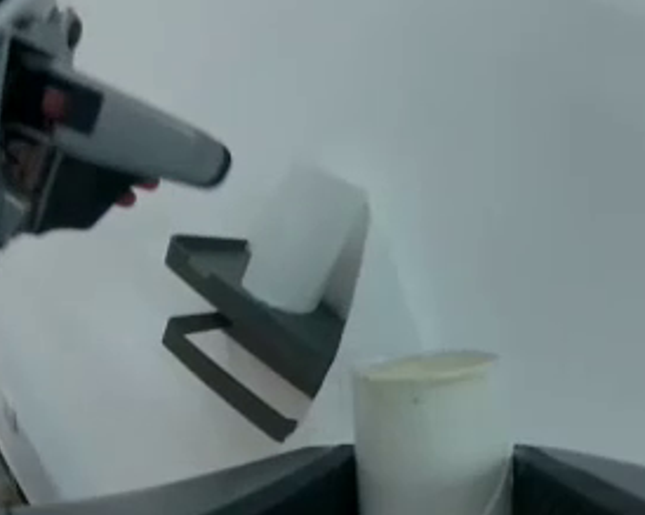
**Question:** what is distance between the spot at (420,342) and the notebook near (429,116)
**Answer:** not visible

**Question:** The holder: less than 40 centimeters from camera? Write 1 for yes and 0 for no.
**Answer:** 1

